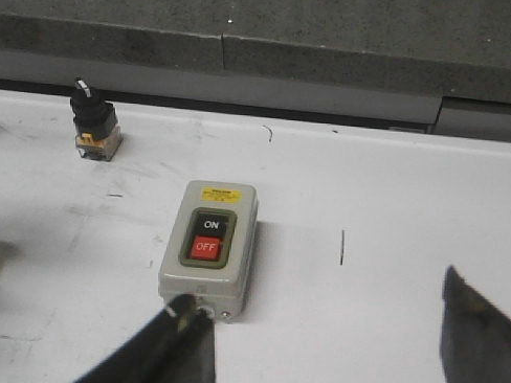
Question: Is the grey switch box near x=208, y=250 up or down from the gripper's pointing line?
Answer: Down.

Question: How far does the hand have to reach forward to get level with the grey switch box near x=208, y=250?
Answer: About 224 millimeters.

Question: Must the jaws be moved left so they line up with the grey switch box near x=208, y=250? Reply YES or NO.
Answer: YES.

